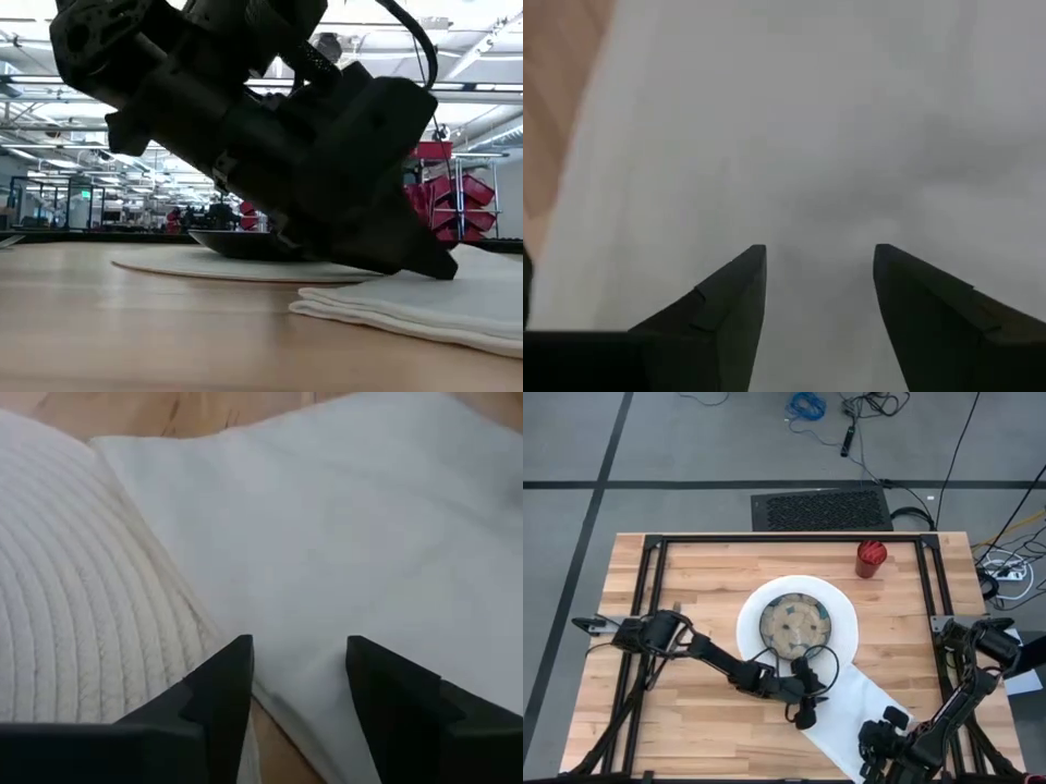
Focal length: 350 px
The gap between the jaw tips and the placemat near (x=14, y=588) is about nine centimetres.
